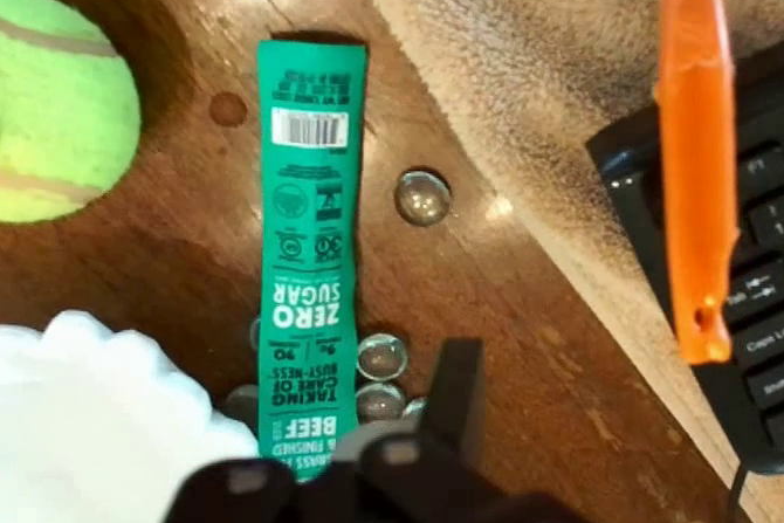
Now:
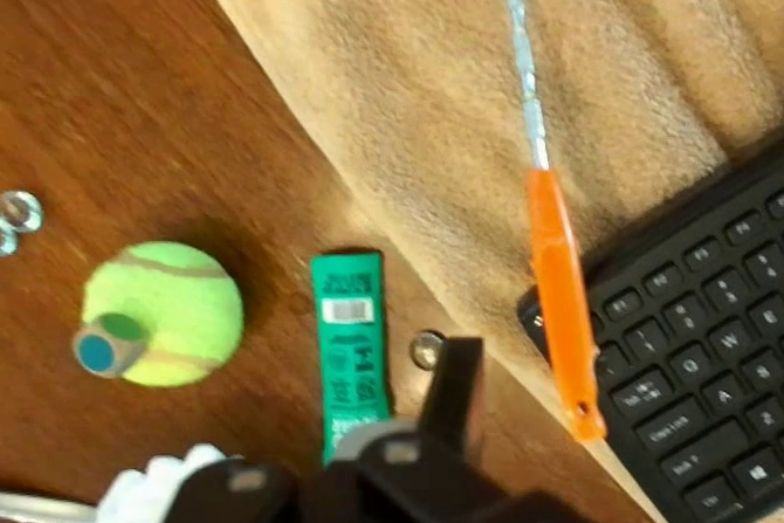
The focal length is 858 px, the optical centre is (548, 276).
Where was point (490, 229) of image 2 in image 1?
[547, 29]
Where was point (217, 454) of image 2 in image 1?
[97, 331]
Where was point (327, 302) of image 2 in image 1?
[278, 113]
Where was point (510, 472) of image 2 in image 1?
[512, 365]
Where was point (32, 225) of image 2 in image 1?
out of view
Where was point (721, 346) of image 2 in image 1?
out of view
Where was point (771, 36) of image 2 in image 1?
out of view
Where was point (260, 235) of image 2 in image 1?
out of view
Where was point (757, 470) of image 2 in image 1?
out of view
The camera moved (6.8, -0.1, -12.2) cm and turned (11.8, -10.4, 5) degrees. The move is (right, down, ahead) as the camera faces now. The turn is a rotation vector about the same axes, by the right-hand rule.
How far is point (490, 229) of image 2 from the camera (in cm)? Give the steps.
In image 1: (547, 29)
Lens distortion: small
Corrected for the turn = (547, 29) rotated by (-11.8, 10.4, -5) degrees = (688, 204)
Parallax in x = 688 - 490 = 198 px
Pixels from centre = 688 - 548 = 140 px
Depth = (focal length * move right - pixels from centre * move ahead) / parallax = (858 * 6.8 - 140 * (-12.2)) / 198 = (5834.4 - (-1708)) / 198 = 7542.4 / 198 = 38.1 cm
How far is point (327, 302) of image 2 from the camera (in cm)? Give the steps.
In image 1: (278, 113)
Lens distortion: small
Corrected for the turn = (278, 113) rotated by (-11.8, 10.4, -5) degrees = (440, 311)
Parallax in x = 440 - 327 = 113 px
Pixels from centre = 440 - 548 = -108 px
Depth = (focal length * move right - pixels from centre * move ahead) / parallax = (858 * 6.8 - (-108) * (-12.2)) / 113 = (5834.4 - 1317.6) / 113 = 4516.8 / 113 = 40.0 cm
